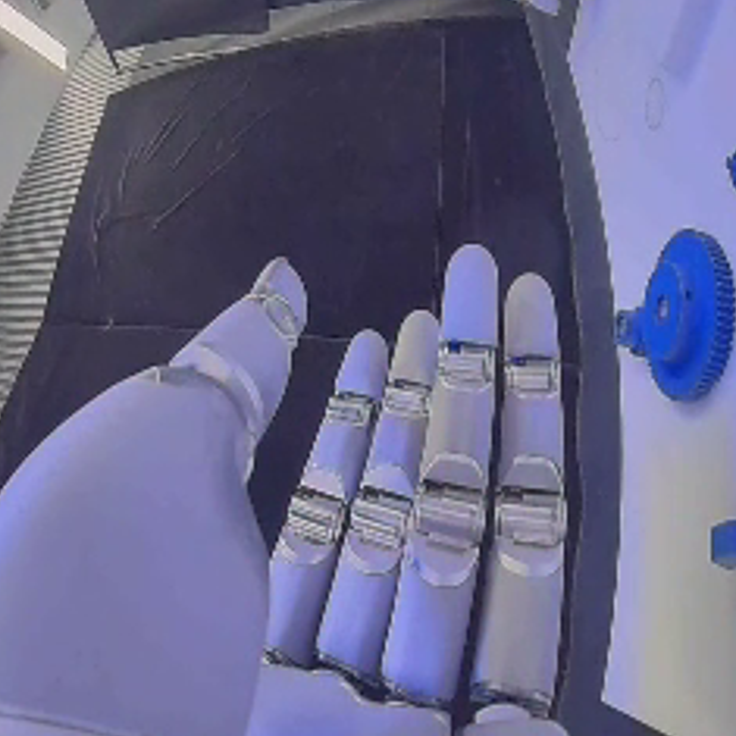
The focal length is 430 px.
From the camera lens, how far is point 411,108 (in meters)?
0.890

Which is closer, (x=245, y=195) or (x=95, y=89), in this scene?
(x=245, y=195)

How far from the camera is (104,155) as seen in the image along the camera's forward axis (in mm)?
1080

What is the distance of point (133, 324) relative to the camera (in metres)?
0.852

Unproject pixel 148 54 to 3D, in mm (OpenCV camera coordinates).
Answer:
(-688, -907, 1208)

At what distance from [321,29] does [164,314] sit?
756mm

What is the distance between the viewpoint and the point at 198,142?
988 millimetres

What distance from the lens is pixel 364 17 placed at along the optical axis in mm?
1030

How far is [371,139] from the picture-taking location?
882 millimetres

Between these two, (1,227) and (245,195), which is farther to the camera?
(1,227)

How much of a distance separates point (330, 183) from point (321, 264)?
0.160 metres

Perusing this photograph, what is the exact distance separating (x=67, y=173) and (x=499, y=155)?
1.289m

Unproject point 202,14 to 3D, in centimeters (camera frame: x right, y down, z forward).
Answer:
(-41.5, -84.6, 103.2)

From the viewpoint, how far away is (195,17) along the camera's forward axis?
1.036 m

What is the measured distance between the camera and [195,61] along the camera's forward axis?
1120 millimetres

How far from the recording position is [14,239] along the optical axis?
3.640 feet

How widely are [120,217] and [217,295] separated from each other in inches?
16.40

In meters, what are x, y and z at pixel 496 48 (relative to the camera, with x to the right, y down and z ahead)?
(0.330, -0.580, 0.909)

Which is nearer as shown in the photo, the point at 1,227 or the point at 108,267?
the point at 108,267

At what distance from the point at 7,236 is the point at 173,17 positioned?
87.4cm

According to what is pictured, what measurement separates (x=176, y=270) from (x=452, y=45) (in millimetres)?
775
